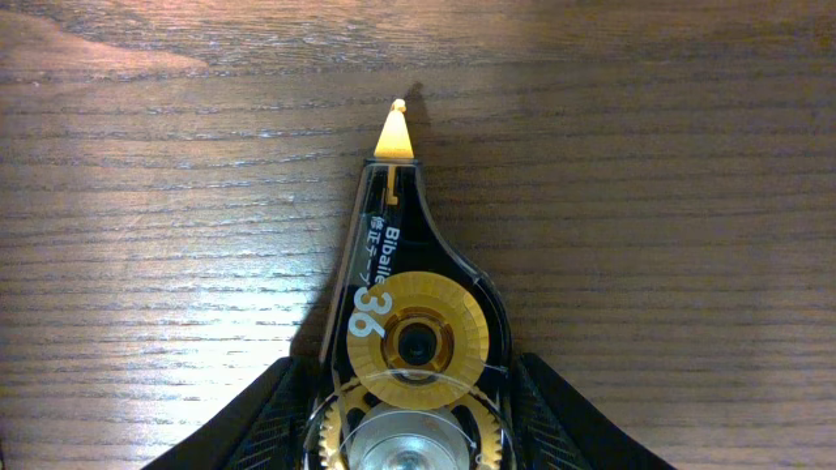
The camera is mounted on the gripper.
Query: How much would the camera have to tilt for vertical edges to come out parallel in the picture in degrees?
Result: 82
